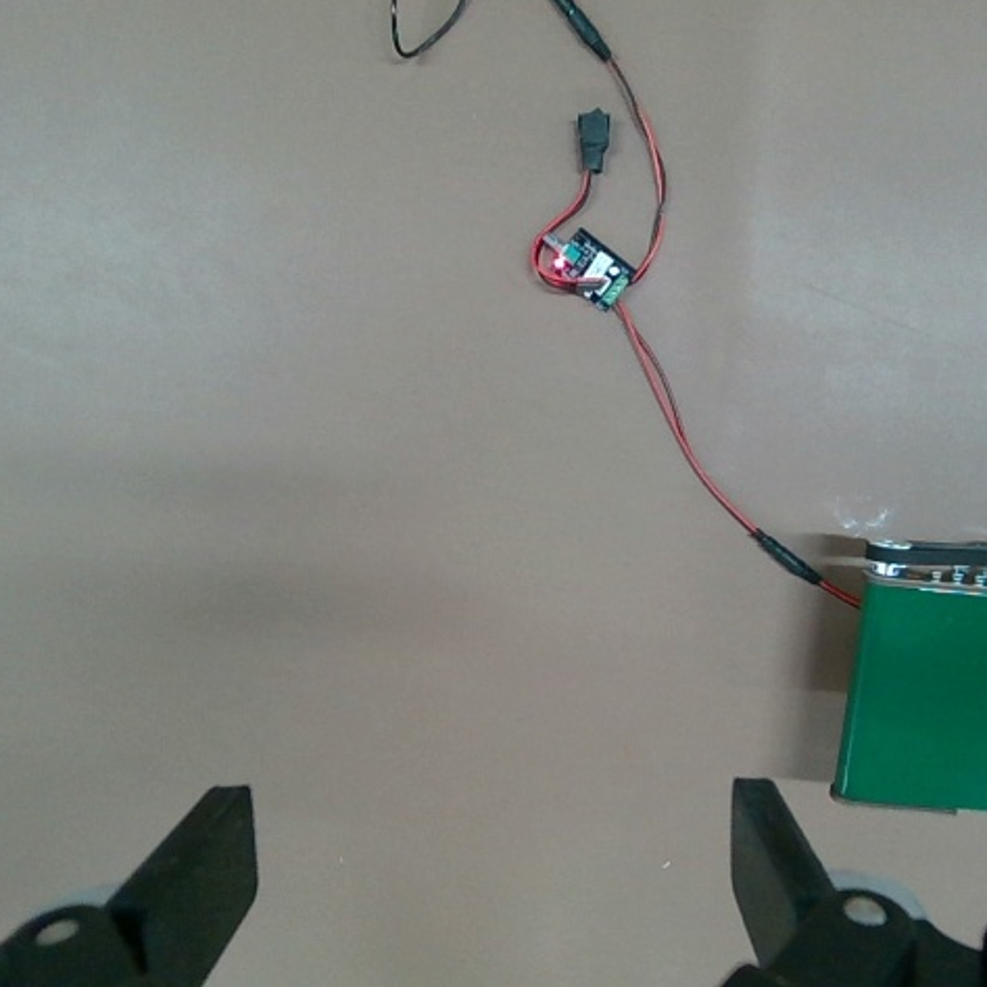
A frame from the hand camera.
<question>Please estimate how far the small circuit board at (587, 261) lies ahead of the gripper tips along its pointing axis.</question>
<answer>roughly 0.399 metres</answer>
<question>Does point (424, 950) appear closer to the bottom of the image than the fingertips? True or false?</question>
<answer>true</answer>
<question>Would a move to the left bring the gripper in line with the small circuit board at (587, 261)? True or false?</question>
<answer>false</answer>
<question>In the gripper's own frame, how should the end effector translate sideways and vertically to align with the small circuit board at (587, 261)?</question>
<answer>right: 0.035 metres; up: 0.186 metres</answer>
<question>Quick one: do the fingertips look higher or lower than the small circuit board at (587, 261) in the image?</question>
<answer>lower</answer>
